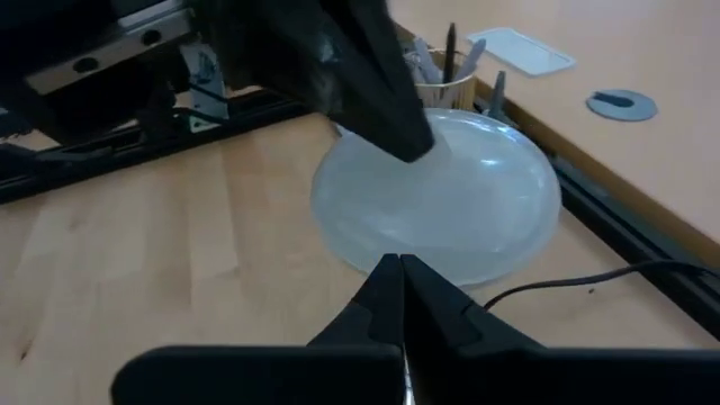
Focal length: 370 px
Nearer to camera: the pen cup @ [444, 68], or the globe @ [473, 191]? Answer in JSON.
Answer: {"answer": "globe"}
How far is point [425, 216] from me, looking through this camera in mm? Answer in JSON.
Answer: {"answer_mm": 124}
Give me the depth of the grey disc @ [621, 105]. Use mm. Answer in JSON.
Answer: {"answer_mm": 443}
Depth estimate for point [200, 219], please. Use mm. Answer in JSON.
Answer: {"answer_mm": 383}
